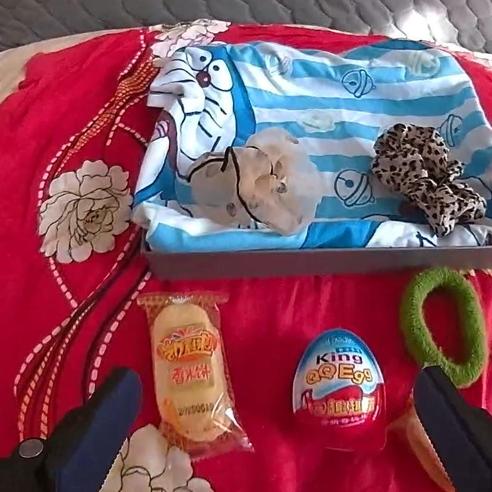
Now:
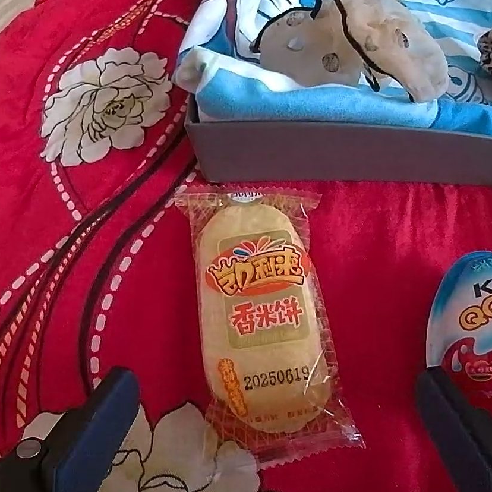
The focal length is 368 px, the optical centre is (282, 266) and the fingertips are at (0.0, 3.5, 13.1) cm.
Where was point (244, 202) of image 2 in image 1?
[179, 303]
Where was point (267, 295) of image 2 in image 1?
[191, 362]
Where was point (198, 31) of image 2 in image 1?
[149, 169]
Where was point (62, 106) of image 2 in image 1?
[52, 210]
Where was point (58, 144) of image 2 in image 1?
[53, 243]
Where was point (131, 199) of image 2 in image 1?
[109, 292]
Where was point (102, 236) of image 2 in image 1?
[91, 318]
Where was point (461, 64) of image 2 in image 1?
[357, 165]
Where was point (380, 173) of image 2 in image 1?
[272, 275]
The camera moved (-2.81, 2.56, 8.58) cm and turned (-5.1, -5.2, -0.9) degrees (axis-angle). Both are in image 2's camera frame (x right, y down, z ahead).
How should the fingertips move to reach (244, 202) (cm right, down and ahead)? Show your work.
In image 1: (179, 303)
Lens distortion: small
With the camera's turn undone = (179, 303) rotated by (5.1, 5.2, 0.9) degrees = (214, 268)
Parallax in y = 268 - 202 = 66 px
Pixels from centre = 268 - 266 = 2 px
Depth = (focal length * move down - pixels from centre * move ahead) / parallax = (368 * 2.56 - 2 * 8.58) / 66 = (942.08 - 17.16) / 66 = 924.92 / 66 = 14.0 cm
Right of the camera = (x - centre x) * depth / focal length = (244 - 282) * 14.0 / 368 = -1.4 cm
Down from the camera = (y - centre y) * depth / focal length = (202 - 266) * 14.0 / 368 = -2.4 cm
Offset = (right, down, depth) - fingertips = (-1.4, -2.4, 14.0) - (0.0, 3.5, 13.1) = (-1.4, -5.9, 0.9) cm
Would closing now pinch that exact spot? no
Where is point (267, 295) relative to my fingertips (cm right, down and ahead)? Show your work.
In image 1: (191, 362)
Lens distortion: too large to triangulate
Depth by eye: about 11.4 cm
Right of the camera = (x - centre x) * depth / focal length = (267 - 282) * 11.4 / 368 = -0.5 cm
Down from the camera = (y - centre y) * depth / focal length = (295 - 266) * 11.4 / 368 = 0.9 cm
Offset = (right, down, depth) - fingertips = (-0.5, 0.9, 11.4) - (0.0, 3.5, 13.1) = (-0.5, -2.6, -1.7) cm
Would closing now pinch that exact spot? no
